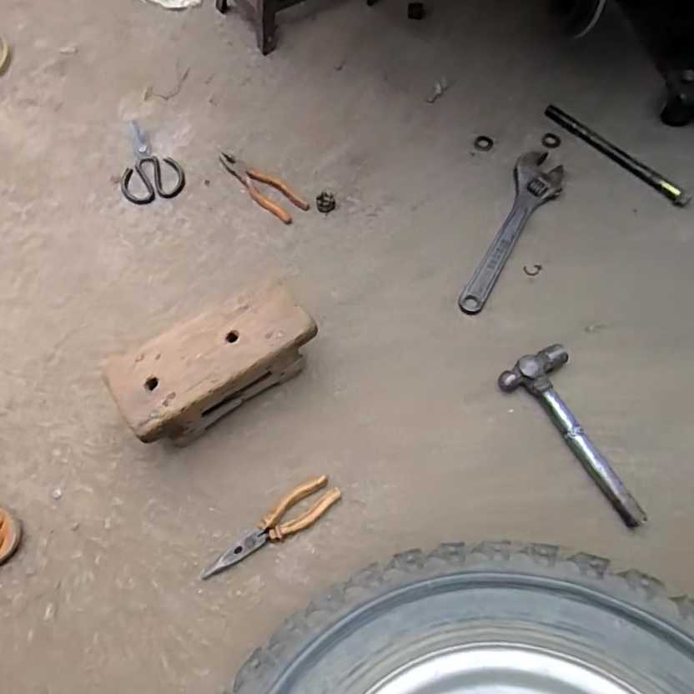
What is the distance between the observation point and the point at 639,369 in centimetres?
80.4

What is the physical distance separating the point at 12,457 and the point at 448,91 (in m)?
0.912

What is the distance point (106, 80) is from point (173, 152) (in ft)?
0.853

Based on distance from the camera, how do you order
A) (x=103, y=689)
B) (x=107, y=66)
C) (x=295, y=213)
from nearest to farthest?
(x=103, y=689), (x=295, y=213), (x=107, y=66)

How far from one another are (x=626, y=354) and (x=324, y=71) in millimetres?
742

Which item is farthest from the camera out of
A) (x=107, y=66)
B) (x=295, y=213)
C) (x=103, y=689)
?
(x=107, y=66)

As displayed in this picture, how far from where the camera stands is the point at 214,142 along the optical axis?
1.014 m

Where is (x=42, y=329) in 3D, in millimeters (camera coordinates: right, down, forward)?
(-441, -25, 826)

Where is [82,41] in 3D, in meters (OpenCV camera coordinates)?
(-0.517, -0.597, 1.115)

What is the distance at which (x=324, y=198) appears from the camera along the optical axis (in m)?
0.947

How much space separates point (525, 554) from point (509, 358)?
12.07 inches

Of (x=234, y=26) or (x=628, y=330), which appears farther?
(x=234, y=26)

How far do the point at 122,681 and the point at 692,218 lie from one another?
103.9 centimetres

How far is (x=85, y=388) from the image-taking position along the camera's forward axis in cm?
79.4

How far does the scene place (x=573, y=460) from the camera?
2.489 feet

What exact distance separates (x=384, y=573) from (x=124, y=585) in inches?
12.93

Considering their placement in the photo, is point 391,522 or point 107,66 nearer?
point 391,522

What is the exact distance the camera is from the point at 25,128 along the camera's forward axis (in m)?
1.009

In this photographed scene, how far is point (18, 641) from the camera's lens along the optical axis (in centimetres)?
66.9

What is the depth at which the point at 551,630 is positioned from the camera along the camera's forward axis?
518mm

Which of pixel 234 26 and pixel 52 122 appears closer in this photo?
pixel 52 122

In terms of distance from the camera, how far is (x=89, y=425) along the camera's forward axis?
0.765 m

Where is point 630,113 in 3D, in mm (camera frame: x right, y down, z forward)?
(508, -418, 1024)
